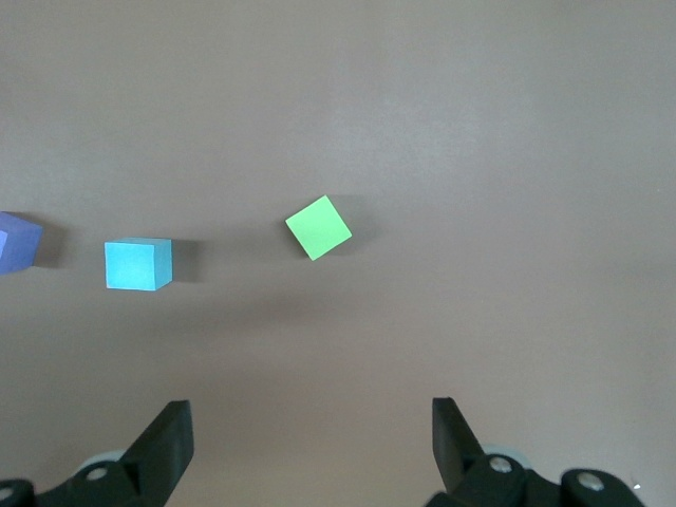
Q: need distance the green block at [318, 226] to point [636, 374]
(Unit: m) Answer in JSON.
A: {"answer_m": 0.519}
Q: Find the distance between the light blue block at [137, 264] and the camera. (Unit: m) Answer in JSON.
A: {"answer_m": 0.504}
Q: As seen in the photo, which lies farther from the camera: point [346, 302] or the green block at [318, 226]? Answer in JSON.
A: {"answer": "point [346, 302]"}
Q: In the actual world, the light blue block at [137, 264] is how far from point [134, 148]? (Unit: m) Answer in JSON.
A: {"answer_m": 0.159}
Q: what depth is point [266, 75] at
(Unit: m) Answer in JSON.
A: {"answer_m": 0.525}
